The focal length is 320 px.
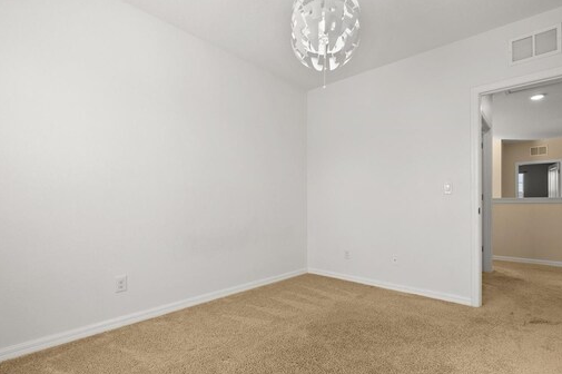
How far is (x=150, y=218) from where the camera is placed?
2.85 m

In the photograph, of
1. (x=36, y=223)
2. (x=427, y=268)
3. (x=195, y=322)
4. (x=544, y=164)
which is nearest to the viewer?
(x=36, y=223)

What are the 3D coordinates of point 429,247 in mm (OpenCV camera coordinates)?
(1604, 659, 3282)

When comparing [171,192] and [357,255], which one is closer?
[171,192]

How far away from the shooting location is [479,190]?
2959 mm

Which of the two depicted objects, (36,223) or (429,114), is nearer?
(36,223)

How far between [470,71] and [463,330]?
7.93 ft

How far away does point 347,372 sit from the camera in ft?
5.79

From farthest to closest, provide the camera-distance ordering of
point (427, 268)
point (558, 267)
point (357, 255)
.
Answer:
point (558, 267) > point (357, 255) > point (427, 268)

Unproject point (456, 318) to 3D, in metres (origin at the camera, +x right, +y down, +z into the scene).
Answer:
(1.52, 1.14, 2.57)

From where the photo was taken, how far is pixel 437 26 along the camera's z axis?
292 cm

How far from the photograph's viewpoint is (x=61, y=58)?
7.96 feet

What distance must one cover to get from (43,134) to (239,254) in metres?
2.06

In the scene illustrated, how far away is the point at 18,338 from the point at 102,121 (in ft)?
5.32

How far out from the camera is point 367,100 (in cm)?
390

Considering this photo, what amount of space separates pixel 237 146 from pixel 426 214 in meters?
2.22

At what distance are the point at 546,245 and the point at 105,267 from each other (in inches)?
240

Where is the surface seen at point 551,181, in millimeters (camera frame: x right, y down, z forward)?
(4897, -85, 5435)

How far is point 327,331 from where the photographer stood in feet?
7.82

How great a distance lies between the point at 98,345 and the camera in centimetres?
225

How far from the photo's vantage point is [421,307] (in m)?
2.87

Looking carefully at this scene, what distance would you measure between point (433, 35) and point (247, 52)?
1.91 meters

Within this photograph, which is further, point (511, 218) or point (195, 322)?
point (511, 218)
